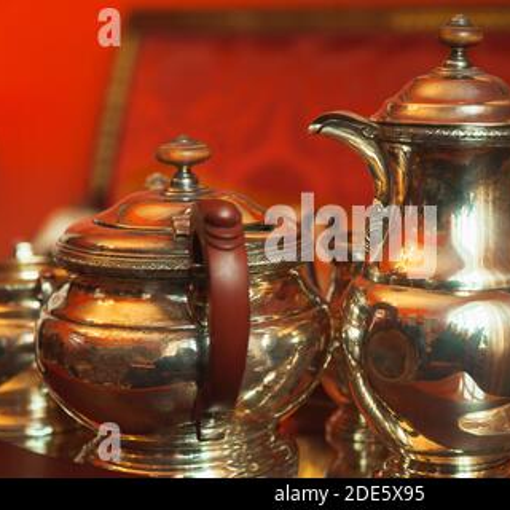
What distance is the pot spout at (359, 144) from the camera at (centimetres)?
Estimated at 90.6 centimetres.
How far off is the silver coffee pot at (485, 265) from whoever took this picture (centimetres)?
The depth is 88.0 centimetres.
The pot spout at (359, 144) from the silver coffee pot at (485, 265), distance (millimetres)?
Estimated: 93 millimetres.
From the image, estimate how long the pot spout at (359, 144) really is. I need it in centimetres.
Around 5.6 centimetres, longest side.
